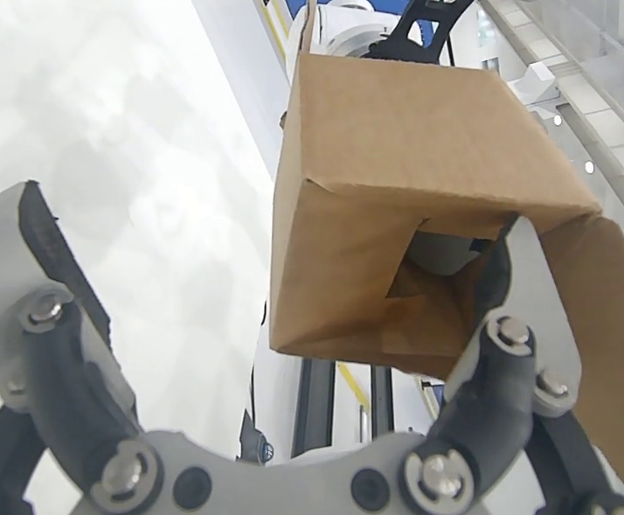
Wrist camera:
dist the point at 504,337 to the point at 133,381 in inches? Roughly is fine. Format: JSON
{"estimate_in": 14}

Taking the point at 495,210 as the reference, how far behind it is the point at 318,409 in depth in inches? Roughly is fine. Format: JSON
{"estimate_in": 86}

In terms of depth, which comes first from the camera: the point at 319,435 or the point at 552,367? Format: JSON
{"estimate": "point at 552,367"}

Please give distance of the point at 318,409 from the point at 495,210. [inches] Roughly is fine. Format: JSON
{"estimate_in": 91}

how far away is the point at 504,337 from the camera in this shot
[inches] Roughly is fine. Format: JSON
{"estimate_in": 3}

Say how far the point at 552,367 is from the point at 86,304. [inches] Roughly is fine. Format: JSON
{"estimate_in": 4}

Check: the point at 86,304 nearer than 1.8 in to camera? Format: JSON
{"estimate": false}

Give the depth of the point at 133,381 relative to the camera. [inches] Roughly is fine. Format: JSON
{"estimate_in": 14}

